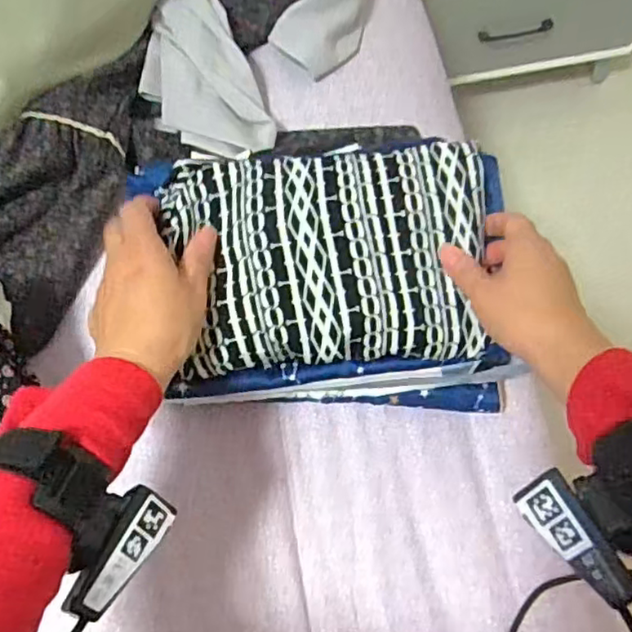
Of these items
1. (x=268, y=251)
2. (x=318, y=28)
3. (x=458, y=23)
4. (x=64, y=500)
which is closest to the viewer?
(x=64, y=500)

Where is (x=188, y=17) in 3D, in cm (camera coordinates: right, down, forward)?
(-12.3, -28.8, 61.6)

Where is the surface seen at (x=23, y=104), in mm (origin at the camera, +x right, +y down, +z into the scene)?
(-250, -181, 545)

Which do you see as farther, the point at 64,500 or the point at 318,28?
the point at 318,28

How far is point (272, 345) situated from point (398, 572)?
0.679ft

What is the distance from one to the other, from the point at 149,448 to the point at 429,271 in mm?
261

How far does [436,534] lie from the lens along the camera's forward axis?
49.6cm

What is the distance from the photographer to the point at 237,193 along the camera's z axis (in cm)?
43.4

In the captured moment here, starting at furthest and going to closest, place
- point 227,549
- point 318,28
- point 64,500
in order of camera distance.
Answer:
1. point 318,28
2. point 227,549
3. point 64,500

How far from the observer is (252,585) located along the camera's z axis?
481 millimetres

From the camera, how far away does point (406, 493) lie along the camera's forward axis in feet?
1.67

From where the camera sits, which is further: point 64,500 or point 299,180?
point 299,180

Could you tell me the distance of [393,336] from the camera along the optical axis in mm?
430

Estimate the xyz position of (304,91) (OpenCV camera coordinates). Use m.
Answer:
(-0.011, -0.227, 0.647)

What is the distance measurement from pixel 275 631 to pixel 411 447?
174mm

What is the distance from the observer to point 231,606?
0.47 m

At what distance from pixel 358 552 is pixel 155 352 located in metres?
0.24

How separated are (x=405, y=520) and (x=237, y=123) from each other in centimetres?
38.6

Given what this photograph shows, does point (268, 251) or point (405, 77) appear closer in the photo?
point (268, 251)

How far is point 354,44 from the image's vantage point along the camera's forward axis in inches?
26.23

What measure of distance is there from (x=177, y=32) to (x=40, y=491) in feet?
1.56

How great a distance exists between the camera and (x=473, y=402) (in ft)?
1.72

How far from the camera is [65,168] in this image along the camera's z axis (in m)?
0.56
